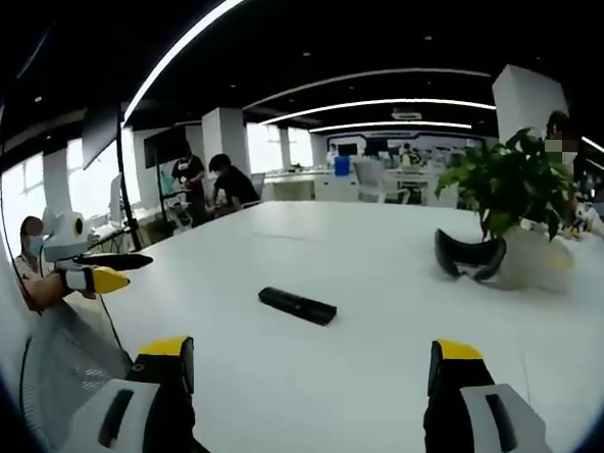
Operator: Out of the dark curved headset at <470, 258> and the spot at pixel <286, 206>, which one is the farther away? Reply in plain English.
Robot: Seen from the camera, of the dark curved headset at <470, 258> and the spot at pixel <286, 206> the further one is the spot at pixel <286, 206>.
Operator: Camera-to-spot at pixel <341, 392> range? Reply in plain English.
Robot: From the lens, the spot at pixel <341, 392> is about 0.6 ft away.
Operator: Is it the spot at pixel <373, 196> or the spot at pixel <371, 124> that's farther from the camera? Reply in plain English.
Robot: Between the spot at pixel <373, 196> and the spot at pixel <371, 124>, the more distant from the lens is the spot at pixel <371, 124>.
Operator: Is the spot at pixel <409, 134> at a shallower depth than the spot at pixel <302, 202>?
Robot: no
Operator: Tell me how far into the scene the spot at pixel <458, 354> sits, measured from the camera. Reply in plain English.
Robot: The estimated depth of the spot at pixel <458, 354> from the camera is 0.2 ft.
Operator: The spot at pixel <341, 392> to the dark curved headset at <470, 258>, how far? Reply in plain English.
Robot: The 3D distance between the spot at pixel <341, 392> and the dark curved headset at <470, 258> comes to 1.3 ft.
